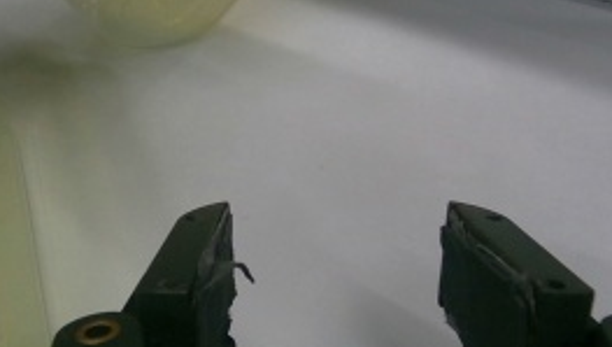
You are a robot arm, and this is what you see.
1. Please tell me the depth of pixel x=340, y=17 as seen from the camera.
0.209 m
2. Please tell me the depth of pixel x=392, y=248 as seen from the camera.
0.148 m
3. Please tell me the depth of pixel x=559, y=252 as seen from the camera.
0.139 m
4. Please tell me the depth of pixel x=12, y=264 as seen from the camera.
0.168 m
5. Please tell me the depth of pixel x=506, y=15 as seen from the camera.
0.193 m
6. Please tell me the depth of pixel x=266, y=1 as seen from the camera.
0.224 m
7. What distance is pixel x=257, y=54 from the camera at?
0.206 m
8. Report the point-to-point distance between pixel x=559, y=252 and pixel x=506, y=15.
0.097 m
